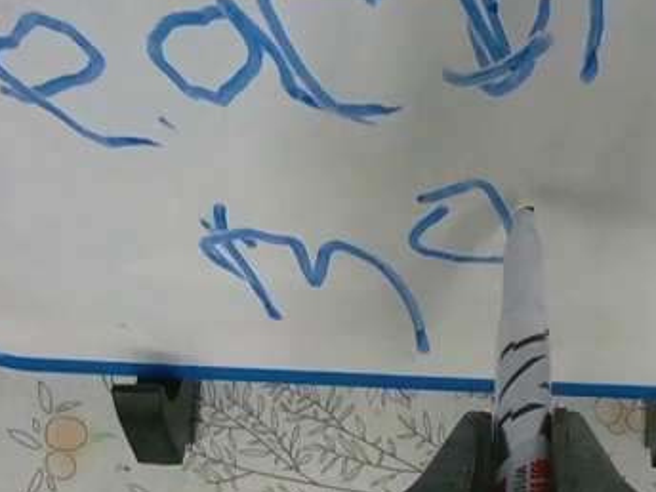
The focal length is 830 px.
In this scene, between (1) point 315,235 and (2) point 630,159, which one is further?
(1) point 315,235

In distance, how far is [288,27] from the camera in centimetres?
16.6

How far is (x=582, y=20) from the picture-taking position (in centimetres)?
15.2

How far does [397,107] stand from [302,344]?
0.084 meters

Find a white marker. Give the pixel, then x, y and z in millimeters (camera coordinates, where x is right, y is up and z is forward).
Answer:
[519, 363], at (34, -21, 143)

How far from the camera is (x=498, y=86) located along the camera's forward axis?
0.165m

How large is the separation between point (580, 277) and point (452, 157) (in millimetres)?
48

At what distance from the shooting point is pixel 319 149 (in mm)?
185

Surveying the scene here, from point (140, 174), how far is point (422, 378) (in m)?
0.093

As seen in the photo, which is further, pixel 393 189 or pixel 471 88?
pixel 393 189

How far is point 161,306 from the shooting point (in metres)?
0.231

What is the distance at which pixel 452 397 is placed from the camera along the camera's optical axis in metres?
0.256

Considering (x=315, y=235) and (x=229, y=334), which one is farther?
(x=229, y=334)

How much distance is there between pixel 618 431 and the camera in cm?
24.6

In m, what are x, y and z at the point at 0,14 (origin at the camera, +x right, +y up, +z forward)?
(-0.059, 0.042, 0.176)

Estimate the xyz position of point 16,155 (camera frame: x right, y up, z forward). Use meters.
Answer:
(-0.065, 0.019, 0.201)

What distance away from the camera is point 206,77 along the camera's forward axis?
0.178 metres

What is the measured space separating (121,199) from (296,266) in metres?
0.042
